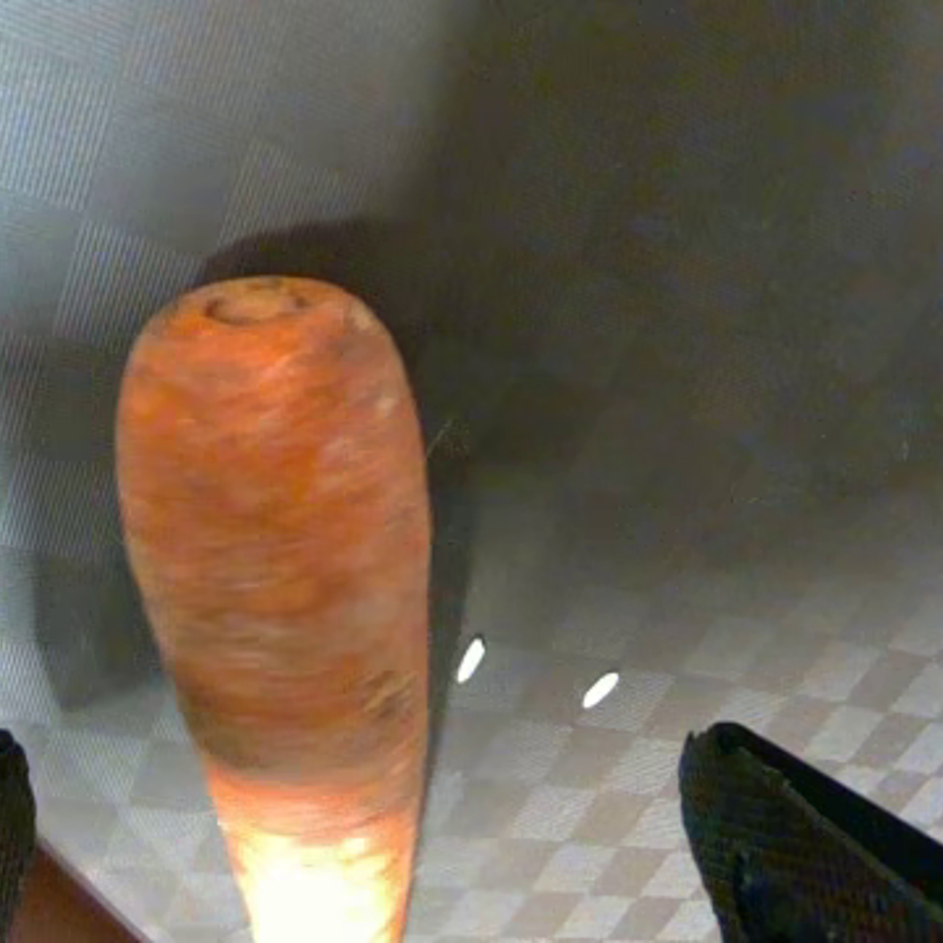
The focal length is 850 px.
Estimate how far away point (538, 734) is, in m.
0.131
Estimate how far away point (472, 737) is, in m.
0.128
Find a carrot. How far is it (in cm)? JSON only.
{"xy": [271, 454], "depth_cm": 7.7}
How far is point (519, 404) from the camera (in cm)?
10.1
